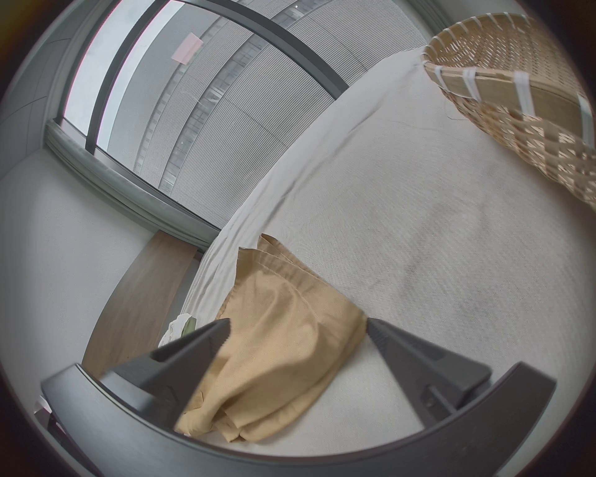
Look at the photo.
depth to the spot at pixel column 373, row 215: 0.14 m
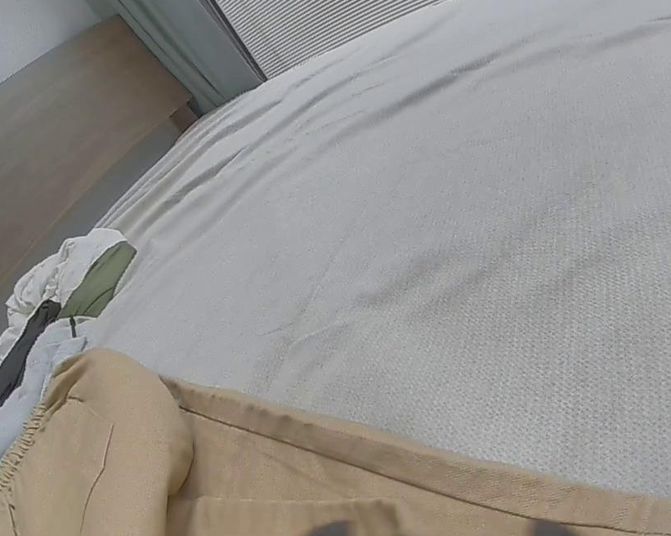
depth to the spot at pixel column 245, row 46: 1.33 m
